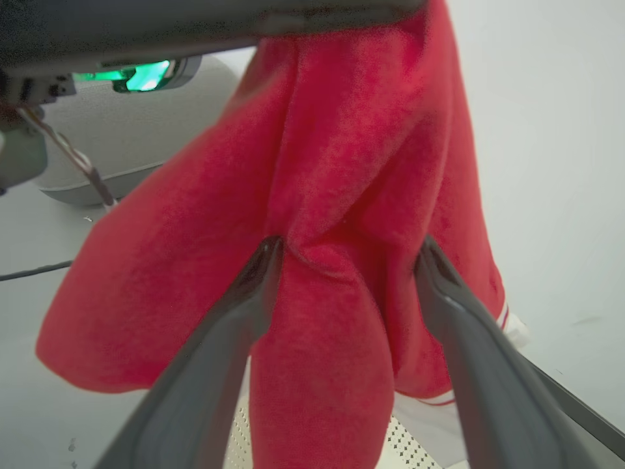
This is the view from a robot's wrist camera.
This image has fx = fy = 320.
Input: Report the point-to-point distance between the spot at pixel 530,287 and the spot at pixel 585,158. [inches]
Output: 7.7 in
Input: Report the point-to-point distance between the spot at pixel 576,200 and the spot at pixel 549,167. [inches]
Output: 2.0 in
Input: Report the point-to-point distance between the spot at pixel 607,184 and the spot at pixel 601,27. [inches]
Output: 6.5 in
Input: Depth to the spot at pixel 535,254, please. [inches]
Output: It's about 17.1 in away.
